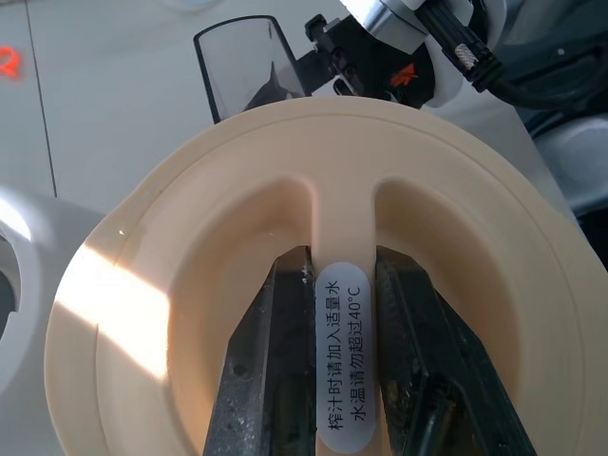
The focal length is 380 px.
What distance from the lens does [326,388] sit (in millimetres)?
73

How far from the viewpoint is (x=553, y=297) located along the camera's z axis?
0.090 metres

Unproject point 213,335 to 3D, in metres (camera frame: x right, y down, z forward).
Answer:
(-0.024, 0.029, 0.102)

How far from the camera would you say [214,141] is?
0.344 ft

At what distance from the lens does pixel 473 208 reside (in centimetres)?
10.1

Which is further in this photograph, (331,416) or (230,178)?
(230,178)

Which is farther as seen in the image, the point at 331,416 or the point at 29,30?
the point at 29,30

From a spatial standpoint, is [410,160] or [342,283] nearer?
[342,283]

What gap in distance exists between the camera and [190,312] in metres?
0.094

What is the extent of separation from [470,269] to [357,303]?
39mm

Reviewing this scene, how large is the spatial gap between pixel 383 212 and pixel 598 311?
0.054 m

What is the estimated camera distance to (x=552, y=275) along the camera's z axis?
0.304 ft

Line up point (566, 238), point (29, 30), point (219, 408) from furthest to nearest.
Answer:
point (29, 30)
point (566, 238)
point (219, 408)

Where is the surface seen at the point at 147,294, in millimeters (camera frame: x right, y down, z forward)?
(-36, 15, 88)

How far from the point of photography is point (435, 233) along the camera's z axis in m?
0.103

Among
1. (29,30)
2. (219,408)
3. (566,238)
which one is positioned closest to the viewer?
(219,408)

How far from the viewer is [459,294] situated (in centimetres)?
9.9

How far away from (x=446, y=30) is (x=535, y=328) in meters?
0.121

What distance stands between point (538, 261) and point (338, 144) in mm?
59

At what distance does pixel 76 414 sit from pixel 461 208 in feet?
0.343

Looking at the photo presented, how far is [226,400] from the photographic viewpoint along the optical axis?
0.208ft

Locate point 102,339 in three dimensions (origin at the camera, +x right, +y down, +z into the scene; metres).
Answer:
(-0.045, 0.025, 0.086)

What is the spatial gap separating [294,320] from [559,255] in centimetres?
6.7
